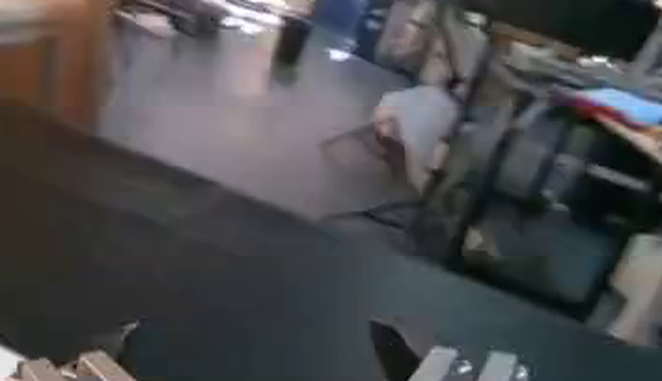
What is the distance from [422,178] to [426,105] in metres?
0.41

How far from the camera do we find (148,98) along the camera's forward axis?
3.37 meters

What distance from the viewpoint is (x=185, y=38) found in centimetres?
499.0

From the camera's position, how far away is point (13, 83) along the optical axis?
1162mm

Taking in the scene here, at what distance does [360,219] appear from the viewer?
2652 millimetres

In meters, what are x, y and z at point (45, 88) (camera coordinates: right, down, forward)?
(-0.578, -0.207, 1.179)

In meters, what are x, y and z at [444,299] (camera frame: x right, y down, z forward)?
(0.086, 0.085, 0.498)

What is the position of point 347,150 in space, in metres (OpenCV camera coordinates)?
(0.082, -0.229, 3.613)

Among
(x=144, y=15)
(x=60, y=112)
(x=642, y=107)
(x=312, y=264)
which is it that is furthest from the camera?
(x=144, y=15)

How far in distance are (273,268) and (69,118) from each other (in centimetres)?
81.8

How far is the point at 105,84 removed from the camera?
106.2cm

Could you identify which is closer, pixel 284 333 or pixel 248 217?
pixel 284 333

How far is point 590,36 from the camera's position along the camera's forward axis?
370.3 cm

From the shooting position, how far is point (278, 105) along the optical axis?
4.08 m

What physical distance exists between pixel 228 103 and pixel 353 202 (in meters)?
1.26

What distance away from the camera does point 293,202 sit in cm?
268.4

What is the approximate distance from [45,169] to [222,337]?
0.761ft

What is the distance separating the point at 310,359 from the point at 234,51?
4956mm

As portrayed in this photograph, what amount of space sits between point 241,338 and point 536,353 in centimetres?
22.6

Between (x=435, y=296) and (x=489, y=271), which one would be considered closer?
(x=435, y=296)

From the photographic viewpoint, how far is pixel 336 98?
4736 millimetres

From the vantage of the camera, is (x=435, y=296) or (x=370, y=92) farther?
(x=370, y=92)

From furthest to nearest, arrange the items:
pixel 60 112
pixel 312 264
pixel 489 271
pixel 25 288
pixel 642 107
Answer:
pixel 489 271 > pixel 642 107 > pixel 60 112 > pixel 312 264 > pixel 25 288
